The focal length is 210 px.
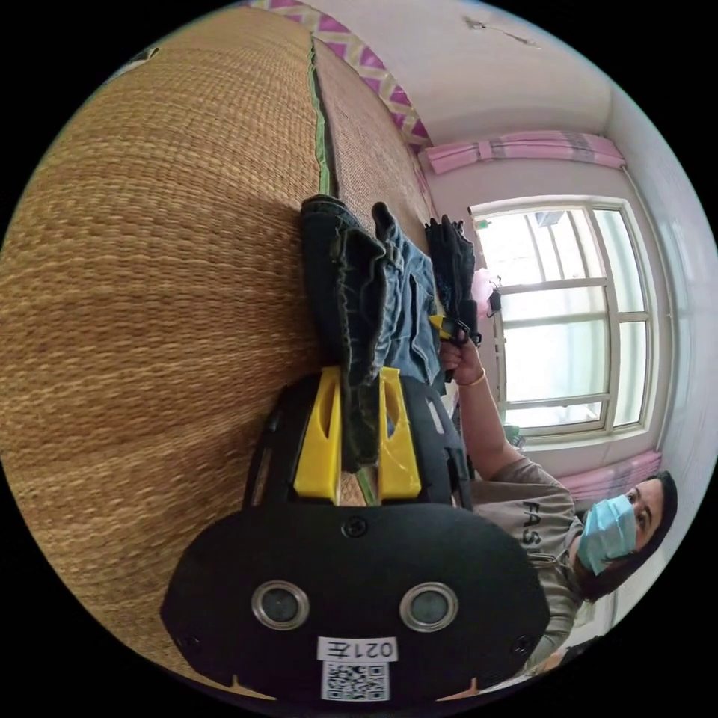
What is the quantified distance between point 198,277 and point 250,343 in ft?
0.19

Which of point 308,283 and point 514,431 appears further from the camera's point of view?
point 514,431

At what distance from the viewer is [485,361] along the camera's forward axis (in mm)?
1884

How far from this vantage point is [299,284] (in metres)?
0.18

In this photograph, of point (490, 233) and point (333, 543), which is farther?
point (490, 233)

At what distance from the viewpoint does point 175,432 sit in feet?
0.28

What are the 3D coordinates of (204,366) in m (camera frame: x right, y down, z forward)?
(-0.091, 0.001, 0.104)

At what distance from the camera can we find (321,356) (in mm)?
202

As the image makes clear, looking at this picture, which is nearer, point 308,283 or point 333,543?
point 333,543

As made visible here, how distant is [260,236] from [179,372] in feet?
0.39

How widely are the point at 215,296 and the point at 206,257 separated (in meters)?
0.03

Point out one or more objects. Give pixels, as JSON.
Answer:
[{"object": "window", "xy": [568, 314]}, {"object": "blue jeans", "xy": [372, 298]}, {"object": "woven mat", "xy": [165, 247]}]

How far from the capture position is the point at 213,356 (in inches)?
4.32

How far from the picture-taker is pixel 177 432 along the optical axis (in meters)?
0.09

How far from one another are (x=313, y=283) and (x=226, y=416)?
12.5 cm

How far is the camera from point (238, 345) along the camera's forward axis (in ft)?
0.41

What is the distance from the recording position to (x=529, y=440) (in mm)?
1760

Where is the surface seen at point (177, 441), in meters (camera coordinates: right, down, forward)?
(-0.099, 0.041, 0.084)
